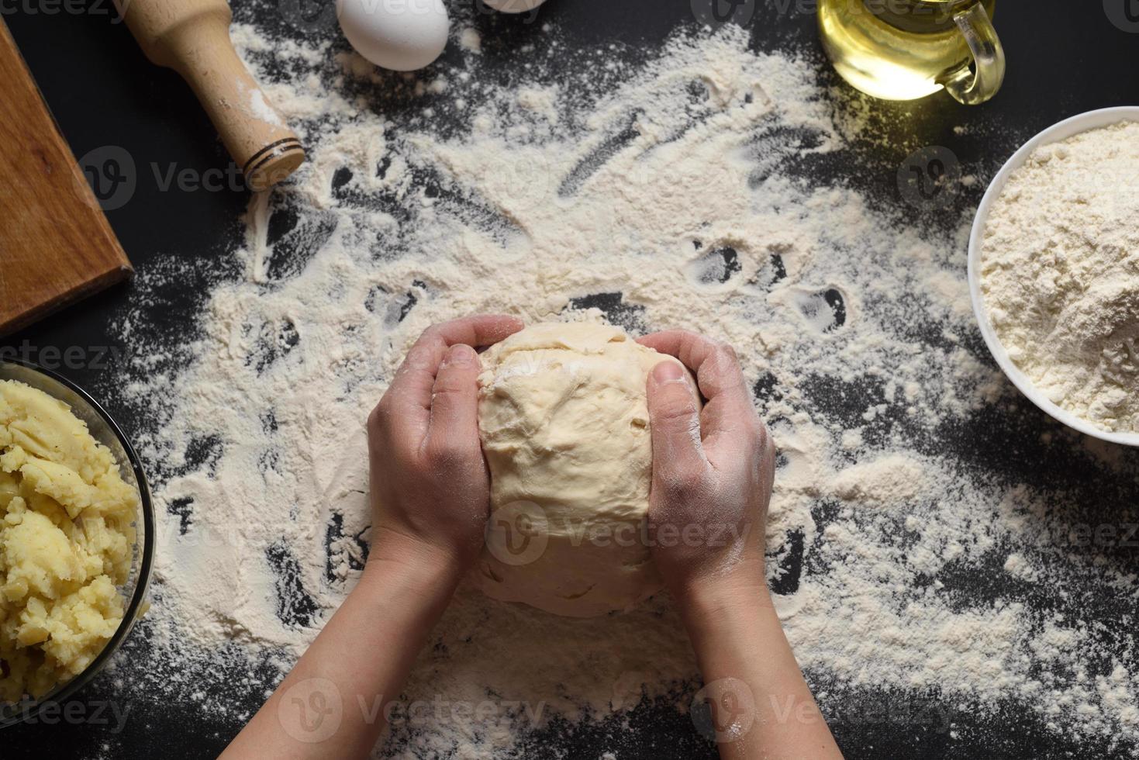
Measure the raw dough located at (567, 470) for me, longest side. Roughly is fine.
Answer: 0.17 metres
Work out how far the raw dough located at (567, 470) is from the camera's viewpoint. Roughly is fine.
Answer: 0.65 metres
